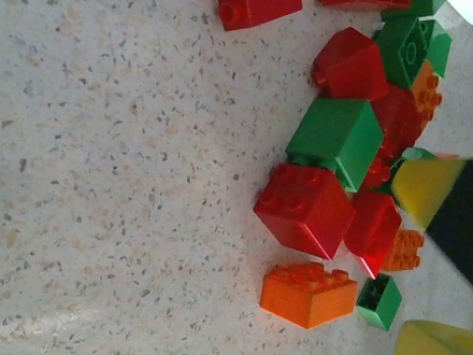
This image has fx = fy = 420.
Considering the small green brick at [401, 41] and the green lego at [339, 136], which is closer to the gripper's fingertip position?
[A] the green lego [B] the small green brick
[A]
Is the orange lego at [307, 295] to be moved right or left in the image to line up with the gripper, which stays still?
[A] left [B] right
[A]
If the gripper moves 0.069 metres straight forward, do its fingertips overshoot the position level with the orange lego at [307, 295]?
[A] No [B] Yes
[A]
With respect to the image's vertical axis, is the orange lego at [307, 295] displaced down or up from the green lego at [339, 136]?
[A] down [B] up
[A]
